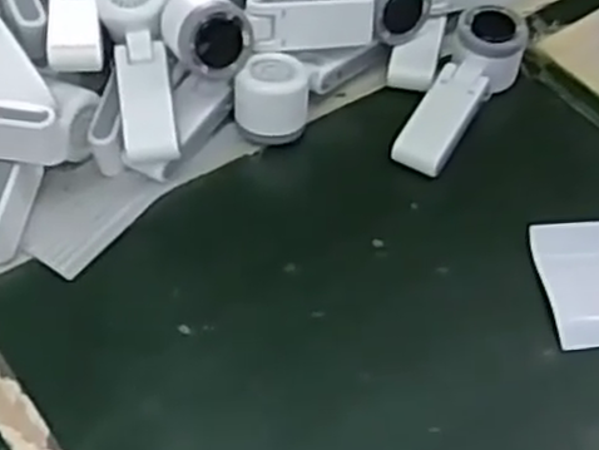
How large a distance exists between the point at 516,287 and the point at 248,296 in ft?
0.643

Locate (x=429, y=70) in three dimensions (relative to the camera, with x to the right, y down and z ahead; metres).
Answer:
(0.110, -0.129, 0.763)

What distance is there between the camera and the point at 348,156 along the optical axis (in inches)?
28.79

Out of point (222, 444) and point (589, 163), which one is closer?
point (222, 444)

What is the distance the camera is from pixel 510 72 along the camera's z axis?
0.751 m

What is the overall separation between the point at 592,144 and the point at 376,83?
18.9 cm

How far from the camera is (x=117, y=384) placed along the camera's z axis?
591 mm

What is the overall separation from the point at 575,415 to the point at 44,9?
1.676ft

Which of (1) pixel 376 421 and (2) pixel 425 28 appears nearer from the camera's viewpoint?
(1) pixel 376 421

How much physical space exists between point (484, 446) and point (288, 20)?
36.5 centimetres

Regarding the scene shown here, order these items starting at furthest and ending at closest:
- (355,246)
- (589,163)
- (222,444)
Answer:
1. (589,163)
2. (355,246)
3. (222,444)

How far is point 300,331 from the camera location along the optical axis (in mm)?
611

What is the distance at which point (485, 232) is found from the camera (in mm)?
673

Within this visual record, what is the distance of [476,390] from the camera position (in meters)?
0.584

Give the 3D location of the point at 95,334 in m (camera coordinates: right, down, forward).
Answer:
(-0.141, 0.076, 0.618)

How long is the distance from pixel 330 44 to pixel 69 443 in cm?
38.0

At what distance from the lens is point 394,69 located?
76.8cm

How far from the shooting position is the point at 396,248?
2.196 ft

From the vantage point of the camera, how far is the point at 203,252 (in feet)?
2.181

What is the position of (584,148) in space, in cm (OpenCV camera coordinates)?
(24.0, -6.4, 74.4)

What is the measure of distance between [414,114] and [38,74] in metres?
0.292

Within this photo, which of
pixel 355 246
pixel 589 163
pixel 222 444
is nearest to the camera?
pixel 222 444
